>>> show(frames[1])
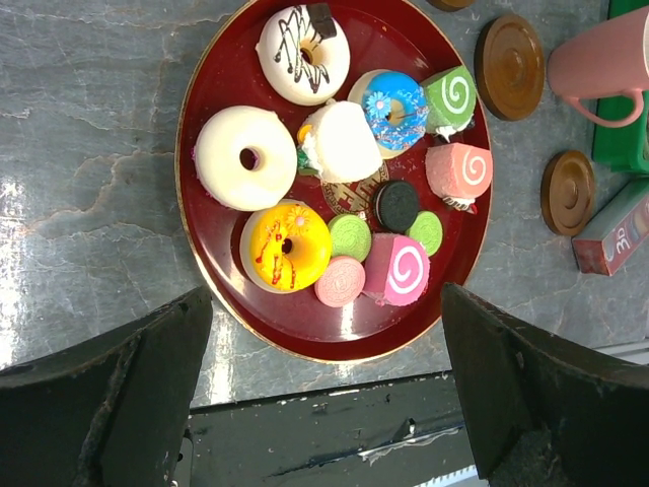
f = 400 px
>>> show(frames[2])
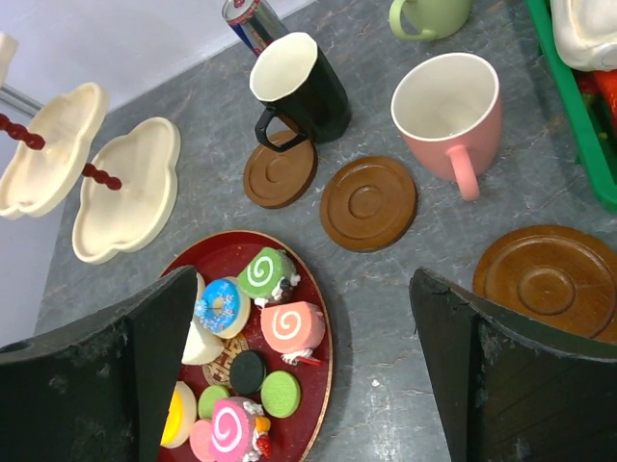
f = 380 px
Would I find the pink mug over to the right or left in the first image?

right

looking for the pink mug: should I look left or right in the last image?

right

